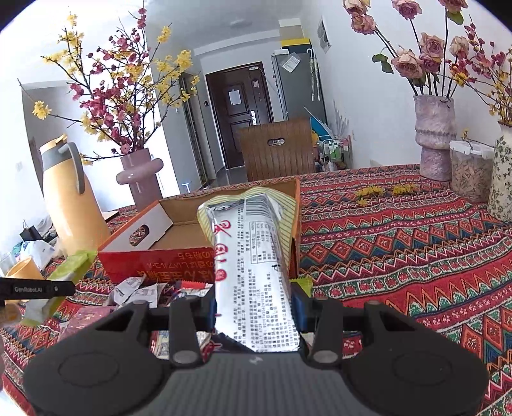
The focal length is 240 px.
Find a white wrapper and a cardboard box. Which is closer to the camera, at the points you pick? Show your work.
White wrapper: at (253, 301), depth ≈ 10.4 cm
Cardboard box: at (173, 250), depth ≈ 28.8 cm
Depths: 10.4 < 28.8
Closer to the camera: white wrapper
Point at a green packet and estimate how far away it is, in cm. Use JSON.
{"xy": [75, 266], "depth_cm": 24.1}
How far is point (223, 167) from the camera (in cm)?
476.8
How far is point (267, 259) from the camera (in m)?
0.122
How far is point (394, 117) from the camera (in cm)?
96.1
